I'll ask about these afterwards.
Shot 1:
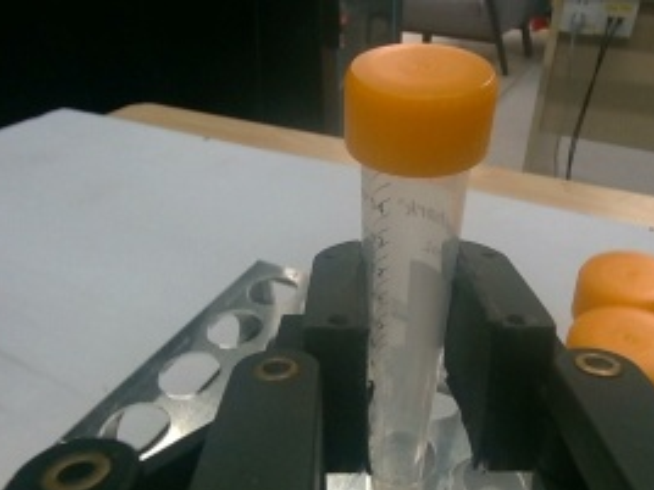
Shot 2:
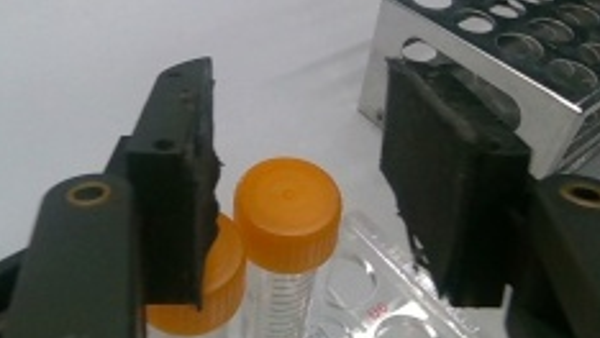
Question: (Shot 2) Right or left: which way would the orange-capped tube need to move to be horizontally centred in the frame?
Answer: right

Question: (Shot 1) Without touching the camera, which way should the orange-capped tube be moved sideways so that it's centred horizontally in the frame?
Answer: left

